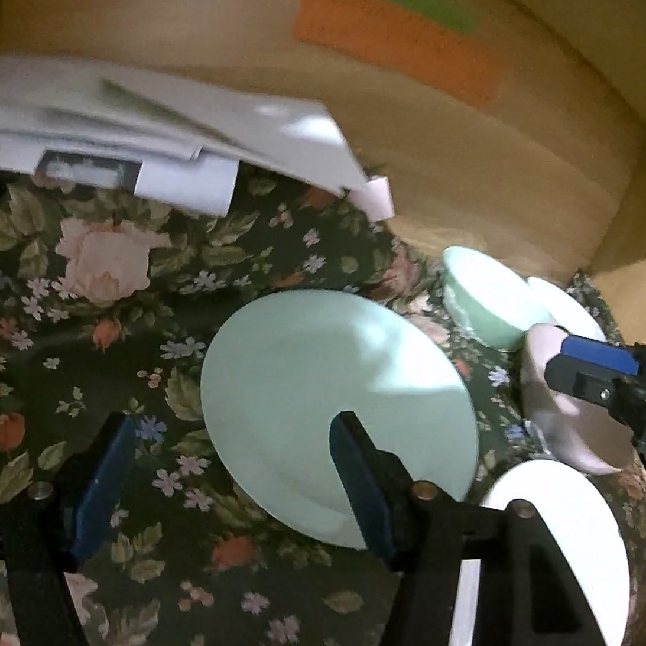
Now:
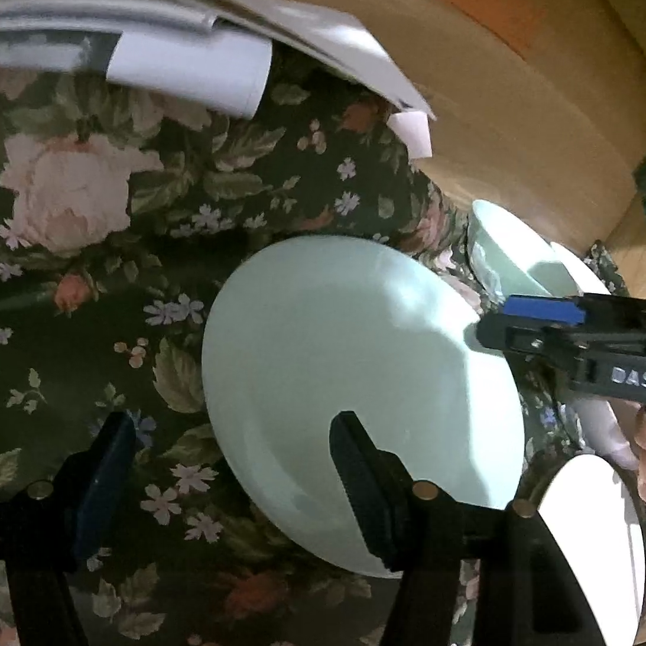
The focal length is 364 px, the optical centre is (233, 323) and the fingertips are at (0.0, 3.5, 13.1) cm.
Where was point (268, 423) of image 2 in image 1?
[251, 430]
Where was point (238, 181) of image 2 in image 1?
[227, 253]
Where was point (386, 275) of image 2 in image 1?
[356, 319]
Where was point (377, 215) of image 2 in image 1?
[342, 271]
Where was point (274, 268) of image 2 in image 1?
[261, 315]
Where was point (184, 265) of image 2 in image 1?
[190, 314]
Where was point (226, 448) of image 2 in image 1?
[218, 446]
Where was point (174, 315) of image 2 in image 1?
[182, 352]
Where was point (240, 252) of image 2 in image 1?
[234, 304]
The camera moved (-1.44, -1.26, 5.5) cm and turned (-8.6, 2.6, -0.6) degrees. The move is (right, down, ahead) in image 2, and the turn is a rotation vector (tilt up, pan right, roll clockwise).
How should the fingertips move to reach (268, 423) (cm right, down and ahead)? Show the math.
Same point in image 1: (251, 430)
Lens distortion: small
Without the rotation = (251, 430) rotated by (8.6, -2.6, 0.6) degrees = (233, 373)
Disparity in y = 373 - 423 = -50 px
Pixels from centre = 373 - 323 = 50 px
Depth = (focal length * move down - pixels from centre * move ahead) / disparity = (364 * (-1.26) - 50 * 5.5) / (-50) = (-458.64 - 275) / (-50) = -733.64 / (-50) = 14.7 cm
Right of the camera = (x - centre x) * depth / focal length = (268 - 233) * 14.7 / 364 = 1.4 cm
Down from the camera = (y - centre y) * depth / focal length = (423 - 323) * 14.7 / 364 = 4.0 cm
Offset = (right, down, depth) - fingertips = (1.4, 4.0, 14.7) - (0.0, 3.5, 13.1) = (1.4, 0.5, 1.6) cm
Would the fingertips close on that exact spot? maybe
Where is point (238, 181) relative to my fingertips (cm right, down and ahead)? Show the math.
Same point in image 1: (227, 253)
Lens distortion: small
Without the rotation = (227, 253) rotated by (8.6, -2.6, 0.6) degrees = (211, 194)
Disparity in x = 211 - 238 = -27 px
Pixels from centre = 211 - 233 = -22 px
Depth = (focal length * move right - pixels from centre * move ahead) / disparity = (364 * (-1.44) - (-22) * 5.5) / (-27) = (-524.16 - (-121)) / (-27) = -403.16 / (-27) = 14.9 cm
Right of the camera ~ 0.2 cm
Down from the camera ~ -6.2 cm
Offset = (right, down, depth) - fingertips = (0.2, -6.2, 14.9) - (0.0, 3.5, 13.1) = (0.2, -9.7, 1.8) cm
Would the fingertips close on that exact spot? no
